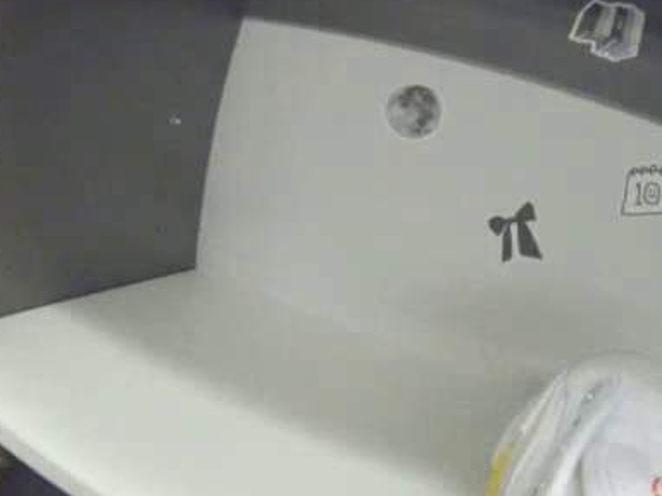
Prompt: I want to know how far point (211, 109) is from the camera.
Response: 17 inches

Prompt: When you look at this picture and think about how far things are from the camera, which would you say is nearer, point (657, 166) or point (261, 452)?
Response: point (261, 452)

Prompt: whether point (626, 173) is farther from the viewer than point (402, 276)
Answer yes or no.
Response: no

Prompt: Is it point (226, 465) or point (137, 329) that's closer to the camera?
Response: point (226, 465)

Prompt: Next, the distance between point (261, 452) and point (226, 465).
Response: 1 inch

